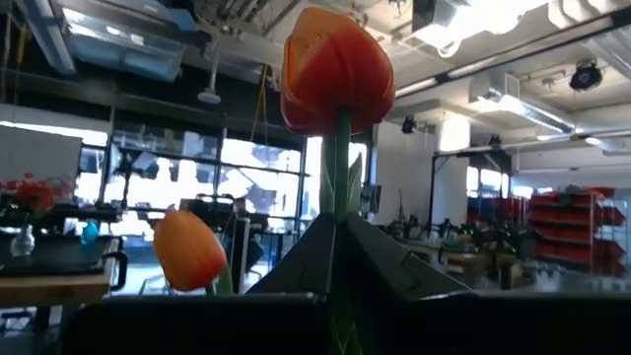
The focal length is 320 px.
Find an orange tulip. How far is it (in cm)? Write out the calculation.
Location: (337, 69)
Edges: (282, 71), (392, 71)
Size in the image = 392 - 282 = 110 px
Real size ~ 3.7 cm
Distance from the camera = focal length * real size / size in the image = 320 * 3.7 / 110 = 10.8 cm
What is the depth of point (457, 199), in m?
4.40
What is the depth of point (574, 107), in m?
4.39
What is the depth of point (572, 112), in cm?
450.1
